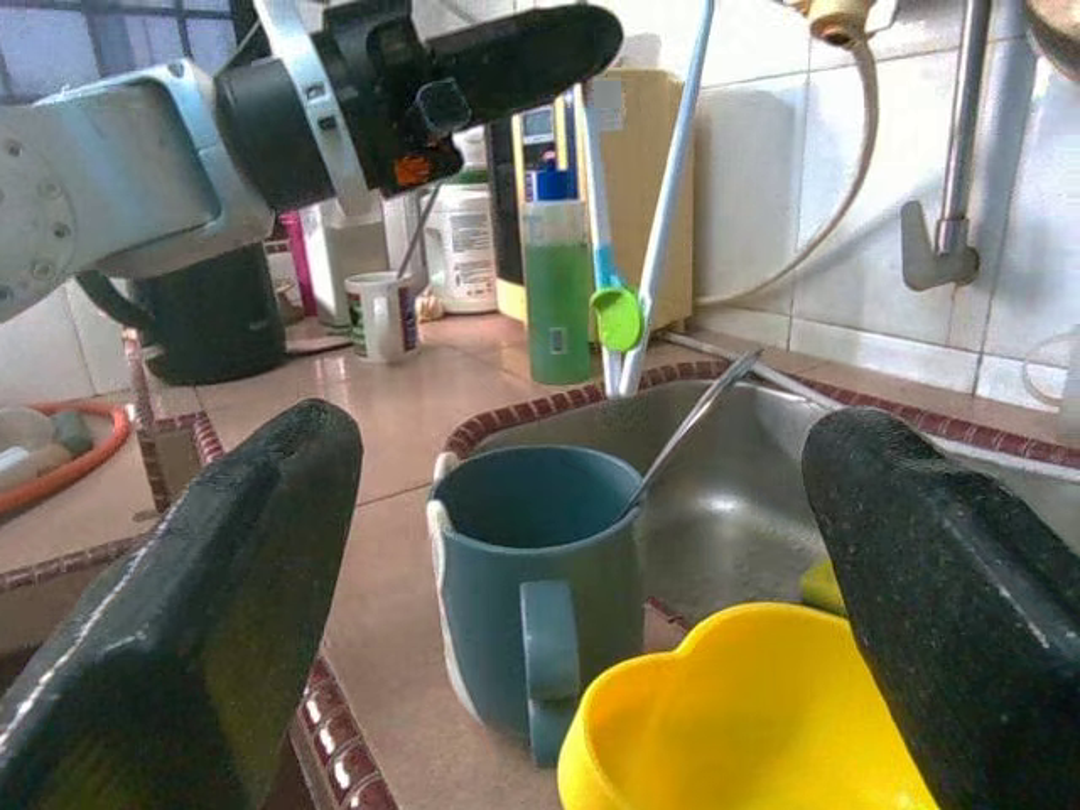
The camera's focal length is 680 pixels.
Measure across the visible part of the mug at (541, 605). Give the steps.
Physical size ≈ 7.3 cm
Edges: (441, 608), (641, 604)
Size in pixels = sqrt((641 - 441)^2 + (608 - 604)^2) = 200 px
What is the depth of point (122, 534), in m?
0.650
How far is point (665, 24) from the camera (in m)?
0.776
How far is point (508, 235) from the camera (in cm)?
84.2
